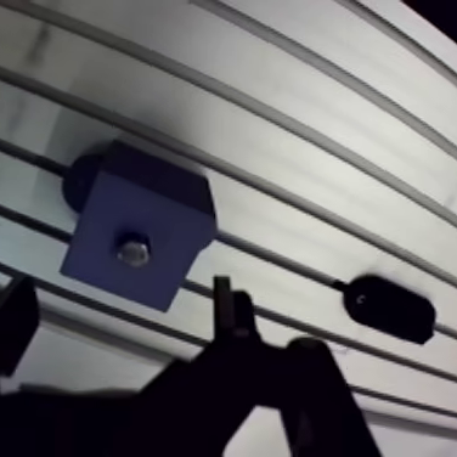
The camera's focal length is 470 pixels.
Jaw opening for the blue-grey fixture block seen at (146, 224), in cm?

7.5cm.

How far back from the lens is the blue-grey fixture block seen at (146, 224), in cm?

27.4cm.

